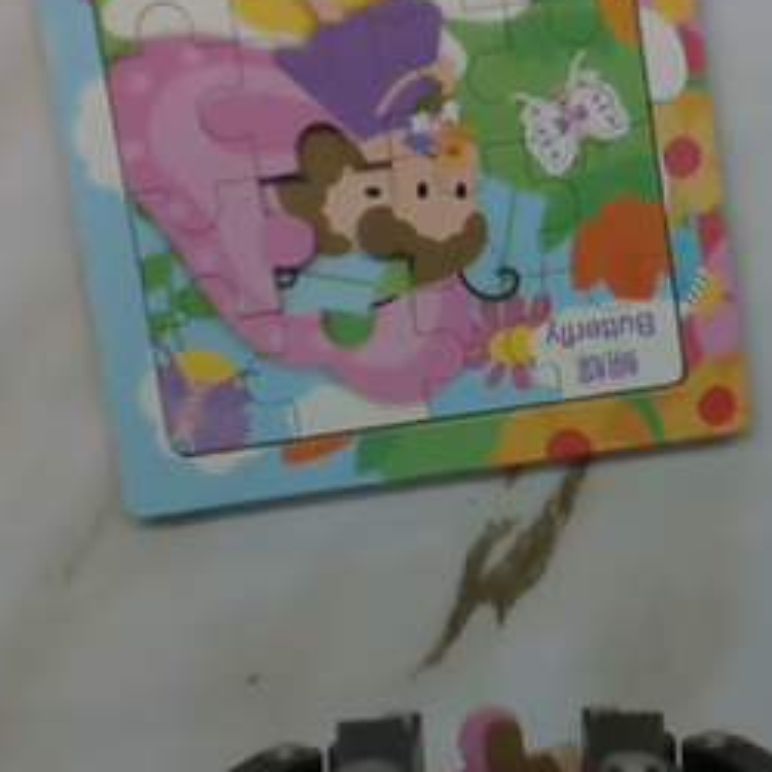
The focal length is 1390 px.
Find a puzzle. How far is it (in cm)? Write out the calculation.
Location: (375, 13)
Edges: (74, 199), (710, 109)
Span in the image = sqrt((710 - 74)^2 + (199 - 109)^2) = 642 px
Actual span: about 14.7 cm
Distance from the camera = focal length * actual span / span in the image = 1390 * 14.7 / 642 = 31.8 cm
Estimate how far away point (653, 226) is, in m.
0.322
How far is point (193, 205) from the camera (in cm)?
32.0
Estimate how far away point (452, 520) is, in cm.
33.1
